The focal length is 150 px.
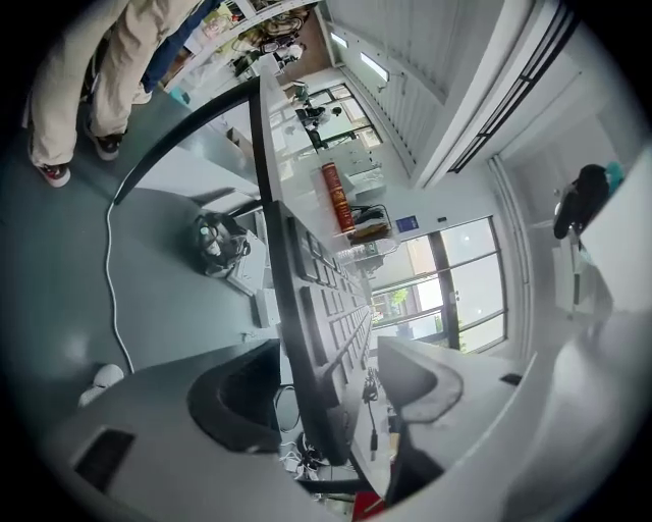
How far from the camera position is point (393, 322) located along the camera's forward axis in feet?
10.632

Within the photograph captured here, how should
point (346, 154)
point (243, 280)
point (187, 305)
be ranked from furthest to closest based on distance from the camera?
point (346, 154) > point (243, 280) > point (187, 305)

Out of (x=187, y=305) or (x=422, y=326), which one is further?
(x=422, y=326)

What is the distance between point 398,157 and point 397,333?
3940 mm

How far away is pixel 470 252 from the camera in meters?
2.683

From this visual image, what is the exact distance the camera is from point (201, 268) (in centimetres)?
45.0

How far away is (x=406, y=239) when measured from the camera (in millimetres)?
2843

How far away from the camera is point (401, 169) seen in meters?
2.720

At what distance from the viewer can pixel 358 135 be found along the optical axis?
9.772 feet

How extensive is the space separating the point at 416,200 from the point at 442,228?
797 mm

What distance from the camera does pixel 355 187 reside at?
258.5 cm

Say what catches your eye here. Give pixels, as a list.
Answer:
- keyboard [307, 307]

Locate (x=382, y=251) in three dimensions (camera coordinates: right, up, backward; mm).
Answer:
(239, 59, -648)

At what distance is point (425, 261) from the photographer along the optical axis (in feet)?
9.760

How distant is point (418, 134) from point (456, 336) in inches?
174.67

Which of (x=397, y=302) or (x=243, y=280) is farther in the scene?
(x=397, y=302)

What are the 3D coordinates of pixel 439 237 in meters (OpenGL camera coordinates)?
(2.395, 0.596, -2.844)

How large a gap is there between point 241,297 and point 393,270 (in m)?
3.100
